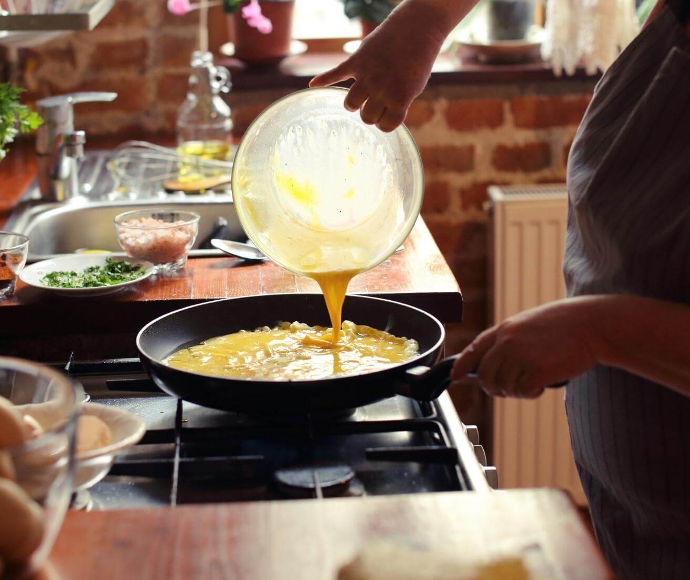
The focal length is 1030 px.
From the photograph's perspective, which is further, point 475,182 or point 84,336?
point 475,182

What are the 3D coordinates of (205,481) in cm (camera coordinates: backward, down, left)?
(-106, 20, 14)

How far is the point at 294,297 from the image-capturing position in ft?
4.92

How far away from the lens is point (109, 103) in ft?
9.42

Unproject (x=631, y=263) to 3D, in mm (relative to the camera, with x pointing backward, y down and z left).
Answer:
(-1114, -29, -312)

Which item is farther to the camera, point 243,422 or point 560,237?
point 560,237

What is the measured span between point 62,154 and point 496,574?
5.83 feet

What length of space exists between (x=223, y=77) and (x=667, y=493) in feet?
5.76

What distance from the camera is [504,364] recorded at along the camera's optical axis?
3.27 feet

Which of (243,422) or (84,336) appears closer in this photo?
(243,422)

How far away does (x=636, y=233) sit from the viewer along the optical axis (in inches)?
43.4

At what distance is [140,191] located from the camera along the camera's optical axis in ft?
7.78

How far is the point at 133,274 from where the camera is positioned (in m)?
1.74

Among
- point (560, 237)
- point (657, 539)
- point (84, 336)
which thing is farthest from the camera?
point (560, 237)

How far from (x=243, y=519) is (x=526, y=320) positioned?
1.11ft

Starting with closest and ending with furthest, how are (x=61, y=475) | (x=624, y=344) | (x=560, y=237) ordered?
(x=61, y=475) → (x=624, y=344) → (x=560, y=237)

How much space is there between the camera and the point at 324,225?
4.84 ft

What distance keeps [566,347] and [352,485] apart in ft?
0.85

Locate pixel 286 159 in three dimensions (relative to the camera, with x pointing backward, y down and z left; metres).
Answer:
(-1.47, -0.19, 0.08)

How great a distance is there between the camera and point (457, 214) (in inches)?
113

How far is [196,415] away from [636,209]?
1.87ft

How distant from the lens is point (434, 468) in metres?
1.09

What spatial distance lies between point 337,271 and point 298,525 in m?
0.58
